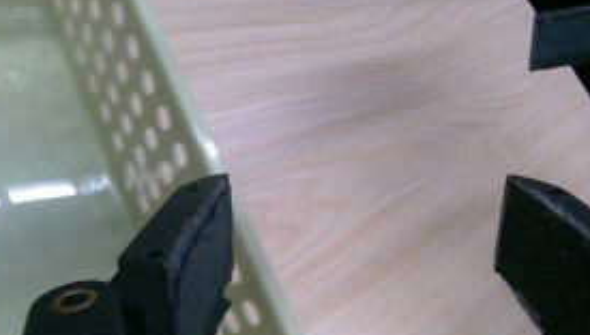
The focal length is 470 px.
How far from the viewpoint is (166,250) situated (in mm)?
70

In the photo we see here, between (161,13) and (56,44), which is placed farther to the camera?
(161,13)

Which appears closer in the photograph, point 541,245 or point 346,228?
point 541,245

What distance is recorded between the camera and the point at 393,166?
31.8 centimetres

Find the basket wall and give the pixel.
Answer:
(138, 104)

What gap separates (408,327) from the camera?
268mm

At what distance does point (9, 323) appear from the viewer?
183 millimetres

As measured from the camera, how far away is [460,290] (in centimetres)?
30.0

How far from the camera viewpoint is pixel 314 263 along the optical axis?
0.842 ft

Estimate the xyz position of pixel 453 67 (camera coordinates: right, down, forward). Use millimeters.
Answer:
(141, -88, 405)

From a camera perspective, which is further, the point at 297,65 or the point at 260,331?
the point at 297,65

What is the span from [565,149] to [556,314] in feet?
1.420

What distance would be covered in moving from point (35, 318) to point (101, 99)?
0.166 m

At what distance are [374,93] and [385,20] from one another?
8.0 centimetres

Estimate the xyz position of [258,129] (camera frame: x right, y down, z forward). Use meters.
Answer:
(-0.021, -0.022, 0.277)

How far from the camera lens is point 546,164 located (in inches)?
16.32

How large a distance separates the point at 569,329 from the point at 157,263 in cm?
6.6

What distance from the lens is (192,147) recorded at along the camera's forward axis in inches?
6.35
